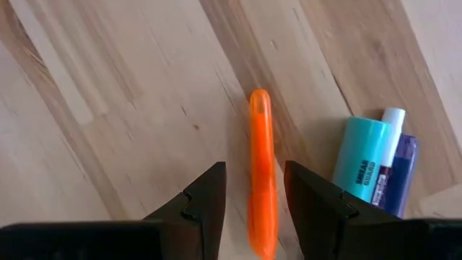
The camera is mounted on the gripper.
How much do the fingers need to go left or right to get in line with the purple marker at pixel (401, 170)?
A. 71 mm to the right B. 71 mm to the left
A. 71 mm to the right
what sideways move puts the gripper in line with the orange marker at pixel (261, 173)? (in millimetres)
3 mm to the right
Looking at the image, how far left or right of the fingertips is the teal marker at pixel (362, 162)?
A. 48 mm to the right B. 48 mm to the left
A. 48 mm to the right
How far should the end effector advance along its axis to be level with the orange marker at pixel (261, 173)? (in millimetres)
7 mm
